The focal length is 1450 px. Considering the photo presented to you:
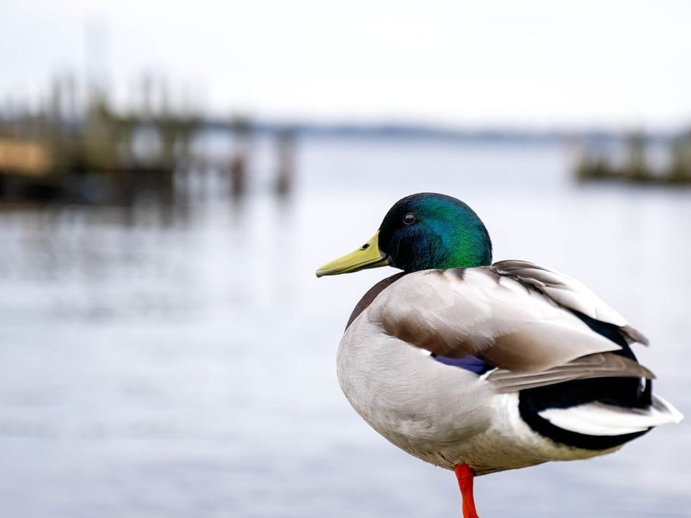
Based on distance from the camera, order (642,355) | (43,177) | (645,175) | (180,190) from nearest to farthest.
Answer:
(642,355)
(43,177)
(180,190)
(645,175)

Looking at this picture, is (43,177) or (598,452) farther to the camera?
(43,177)

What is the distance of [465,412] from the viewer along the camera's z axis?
2685mm

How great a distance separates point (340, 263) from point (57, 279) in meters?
17.6

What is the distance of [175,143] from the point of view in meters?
50.0

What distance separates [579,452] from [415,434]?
352 millimetres

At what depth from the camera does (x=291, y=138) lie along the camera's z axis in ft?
175

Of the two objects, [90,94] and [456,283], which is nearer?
[456,283]

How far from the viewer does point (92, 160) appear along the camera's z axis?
150 ft

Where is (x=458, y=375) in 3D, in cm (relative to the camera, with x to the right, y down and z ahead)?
(21, 22, 270)

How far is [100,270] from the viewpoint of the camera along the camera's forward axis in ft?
71.2

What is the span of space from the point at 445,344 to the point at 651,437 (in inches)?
282

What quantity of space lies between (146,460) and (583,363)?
257 inches

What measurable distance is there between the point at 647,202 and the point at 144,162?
60.6ft

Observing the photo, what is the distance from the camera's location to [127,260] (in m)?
23.8

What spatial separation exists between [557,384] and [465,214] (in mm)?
674

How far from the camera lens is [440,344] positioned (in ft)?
9.00

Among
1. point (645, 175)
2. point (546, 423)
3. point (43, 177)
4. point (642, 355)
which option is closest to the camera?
point (546, 423)

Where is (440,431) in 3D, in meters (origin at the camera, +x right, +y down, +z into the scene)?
(0.18, 0.33, 2.75)

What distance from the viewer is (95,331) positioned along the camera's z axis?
14.8 meters

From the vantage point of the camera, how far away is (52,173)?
144ft

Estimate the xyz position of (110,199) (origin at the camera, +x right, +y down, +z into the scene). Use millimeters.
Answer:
(-7163, -1823, 44676)

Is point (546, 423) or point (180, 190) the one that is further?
point (180, 190)
